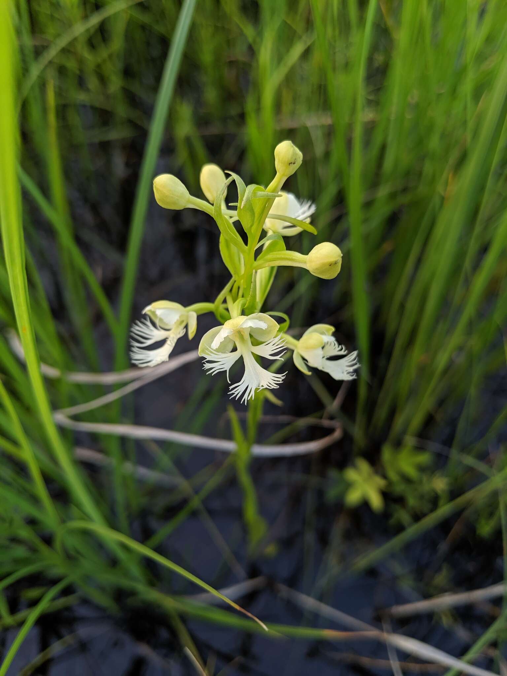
Input: What does the star-shaped green plant at (364, 486) measure across?
Output: Approximately 2.9 cm.
Input: will need to grip the orchid inflorescence, how wide is it
Output: Approximately 5.7 cm.
Input: Estimate the thin brown stick at (198, 438)'s real width, not how big it looks in the image.
Output: Approximately 0.5 cm.
